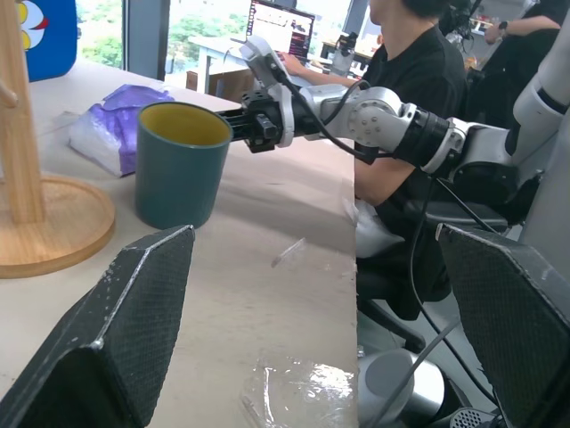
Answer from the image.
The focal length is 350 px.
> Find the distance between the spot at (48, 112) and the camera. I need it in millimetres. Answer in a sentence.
Measured from the camera, the spot at (48, 112) is 460 millimetres away.
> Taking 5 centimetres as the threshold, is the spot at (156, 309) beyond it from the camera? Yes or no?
Yes
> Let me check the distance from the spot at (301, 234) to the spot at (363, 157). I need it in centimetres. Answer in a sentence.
As the crow flies, the spot at (301, 234) to the spot at (363, 157) is 12.8 centimetres.
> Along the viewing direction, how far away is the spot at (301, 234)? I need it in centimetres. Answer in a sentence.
The spot at (301, 234) appears at a camera distance of 37.7 centimetres.
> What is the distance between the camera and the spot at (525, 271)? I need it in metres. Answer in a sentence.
The spot at (525, 271) has a depth from the camera of 0.068 metres.
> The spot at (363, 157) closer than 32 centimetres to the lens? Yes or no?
No
